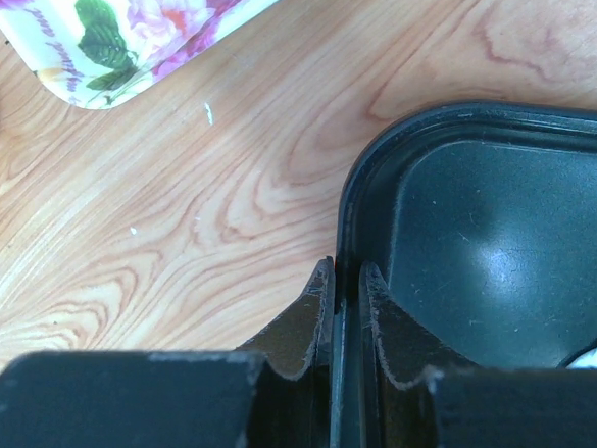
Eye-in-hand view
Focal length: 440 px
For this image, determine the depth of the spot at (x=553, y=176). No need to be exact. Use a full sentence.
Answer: The range from the camera to the spot at (x=553, y=176) is 130 mm.
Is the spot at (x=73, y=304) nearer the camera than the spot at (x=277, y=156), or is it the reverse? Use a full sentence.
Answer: Looking at the spot at (x=73, y=304) and the spot at (x=277, y=156), what sits nearer the lens is the spot at (x=277, y=156).
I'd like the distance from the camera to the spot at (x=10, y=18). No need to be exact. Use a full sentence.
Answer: The distance from the camera to the spot at (x=10, y=18) is 150 mm.
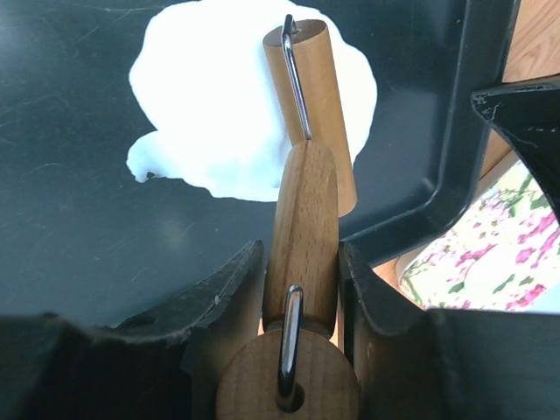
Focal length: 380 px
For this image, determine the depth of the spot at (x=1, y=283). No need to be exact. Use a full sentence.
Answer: The range from the camera to the spot at (x=1, y=283) is 199 mm.
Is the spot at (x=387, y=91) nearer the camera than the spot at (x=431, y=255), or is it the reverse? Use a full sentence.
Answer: Looking at the spot at (x=387, y=91) and the spot at (x=431, y=255), what sits nearer the lens is the spot at (x=387, y=91).
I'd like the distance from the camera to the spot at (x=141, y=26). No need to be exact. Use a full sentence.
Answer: The distance from the camera to the spot at (x=141, y=26) is 159 mm.
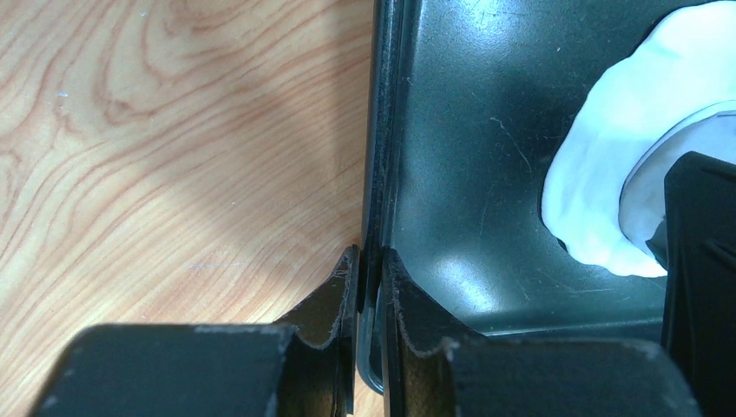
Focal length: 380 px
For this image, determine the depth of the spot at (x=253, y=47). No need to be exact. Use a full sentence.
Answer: The range from the camera to the spot at (x=253, y=47) is 109 mm.
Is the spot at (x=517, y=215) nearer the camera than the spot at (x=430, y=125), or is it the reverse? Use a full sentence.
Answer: Looking at the spot at (x=517, y=215) and the spot at (x=430, y=125), what sits nearer the lens is the spot at (x=430, y=125).
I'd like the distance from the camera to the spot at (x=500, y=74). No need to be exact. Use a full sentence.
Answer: The distance from the camera to the spot at (x=500, y=74) is 126 mm.
